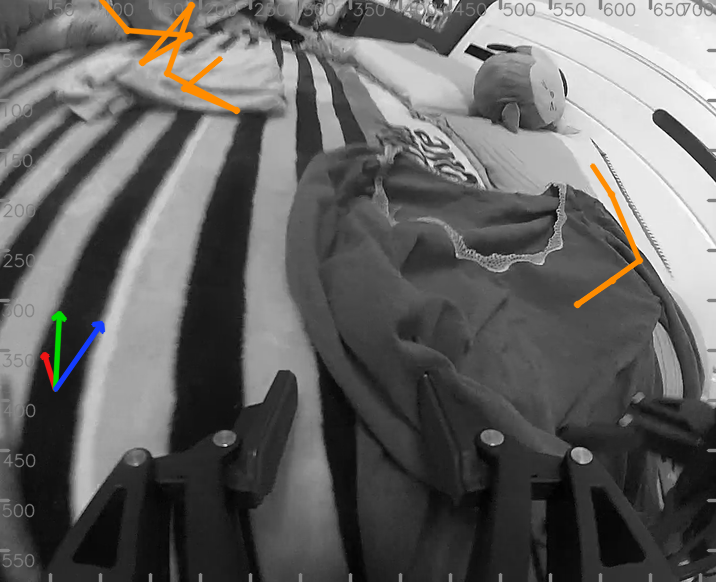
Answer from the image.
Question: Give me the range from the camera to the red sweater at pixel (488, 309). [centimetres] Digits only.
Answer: 20.1

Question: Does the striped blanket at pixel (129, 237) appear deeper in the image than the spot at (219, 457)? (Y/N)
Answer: Y

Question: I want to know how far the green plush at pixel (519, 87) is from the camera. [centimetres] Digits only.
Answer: 46.3

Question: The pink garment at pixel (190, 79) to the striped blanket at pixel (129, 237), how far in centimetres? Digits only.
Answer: 24.5

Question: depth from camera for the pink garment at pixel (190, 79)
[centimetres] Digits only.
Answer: 25.9

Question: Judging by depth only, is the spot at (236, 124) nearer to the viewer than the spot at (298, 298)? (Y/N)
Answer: N

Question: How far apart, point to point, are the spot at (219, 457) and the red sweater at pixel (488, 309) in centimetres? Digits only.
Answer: 18.5

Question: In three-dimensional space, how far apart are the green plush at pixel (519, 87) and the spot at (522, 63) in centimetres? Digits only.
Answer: 8.3

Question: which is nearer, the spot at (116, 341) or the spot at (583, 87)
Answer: spot at (116, 341)

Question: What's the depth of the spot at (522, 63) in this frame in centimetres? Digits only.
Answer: 46.5

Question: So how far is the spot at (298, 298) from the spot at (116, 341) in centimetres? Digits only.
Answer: 9.5

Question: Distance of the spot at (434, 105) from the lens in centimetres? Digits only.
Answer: 58.8

